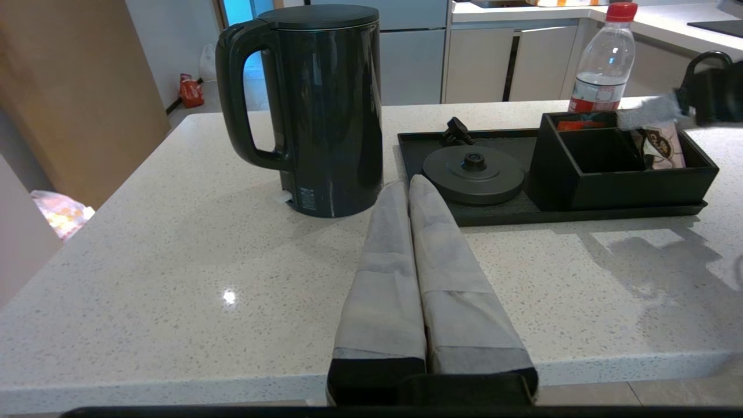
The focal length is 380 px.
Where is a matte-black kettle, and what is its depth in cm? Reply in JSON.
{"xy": [316, 41], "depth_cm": 36.0}
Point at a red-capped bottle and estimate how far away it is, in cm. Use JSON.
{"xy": [607, 58], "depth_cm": 49.4}
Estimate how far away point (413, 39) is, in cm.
176.0
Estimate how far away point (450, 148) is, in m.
0.584
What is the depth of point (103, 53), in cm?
210.3
